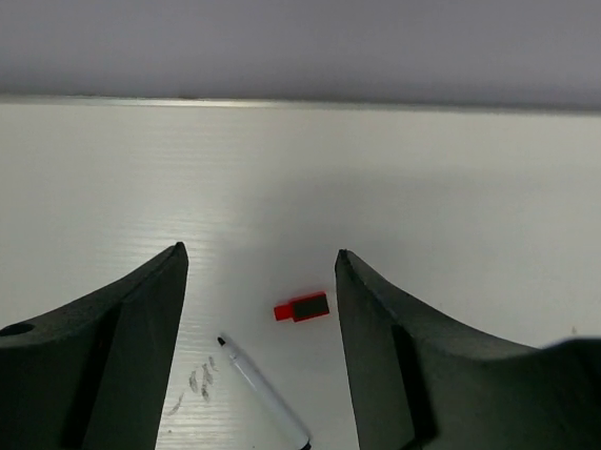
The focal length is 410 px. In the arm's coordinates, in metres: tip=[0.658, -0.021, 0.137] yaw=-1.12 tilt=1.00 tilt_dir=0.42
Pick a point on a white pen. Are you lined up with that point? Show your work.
White pen: at (287, 422)
Where the gripper would land if it went straight down: (260, 257)
Gap right in the picture ~ 0.019 m
Gap up in the picture ~ -0.103 m
Picture right, in the arm's axes = (cos(yaw), sin(yaw)) = (cos(-1.12), sin(-1.12)) = (0.436, -0.900)
Picture up, in the arm's axes = (-sin(yaw), cos(yaw)) = (0.900, 0.436)
Move = gap right * picture right + gap up * picture up = 0.019 * (0.436, -0.900) + (-0.103) * (0.900, 0.436) = (-0.084, -0.062) m
Goal = tip + move = (0.658, -0.021) + (-0.084, -0.062) = (0.574, -0.083) m
Distance to move = sqrt((-0.084)**2 + (-0.062)**2) = 0.104 m
Lined up (within 0.02 m)? 0.104 >= 0.02, so no
